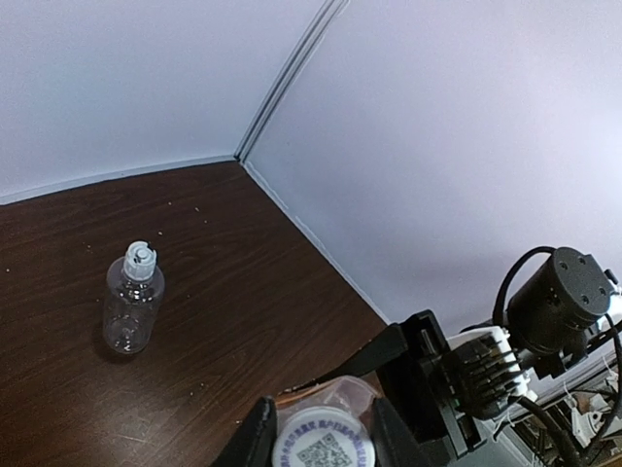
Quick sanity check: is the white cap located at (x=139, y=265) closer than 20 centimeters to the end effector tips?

No

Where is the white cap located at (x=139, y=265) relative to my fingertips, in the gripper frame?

17.9 centimeters to the left, then 5.0 centimeters down, then 18.7 centimeters forward

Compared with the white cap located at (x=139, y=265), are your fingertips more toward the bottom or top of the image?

Bottom

